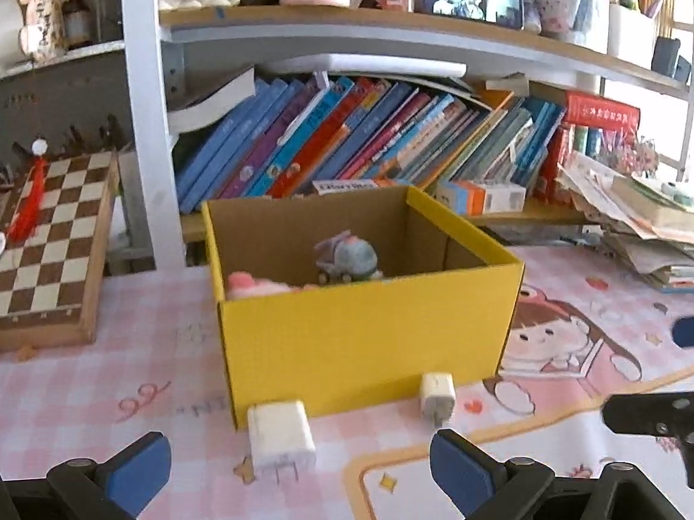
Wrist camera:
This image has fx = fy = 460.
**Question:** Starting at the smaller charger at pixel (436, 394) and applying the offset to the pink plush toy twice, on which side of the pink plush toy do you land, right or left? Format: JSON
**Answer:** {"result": "left"}

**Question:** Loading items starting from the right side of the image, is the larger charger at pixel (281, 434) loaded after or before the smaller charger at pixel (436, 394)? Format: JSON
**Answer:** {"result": "after"}

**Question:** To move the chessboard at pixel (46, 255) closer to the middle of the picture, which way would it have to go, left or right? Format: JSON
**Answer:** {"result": "right"}

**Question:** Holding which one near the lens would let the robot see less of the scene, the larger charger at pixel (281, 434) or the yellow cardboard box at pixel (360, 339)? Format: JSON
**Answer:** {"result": "the yellow cardboard box"}

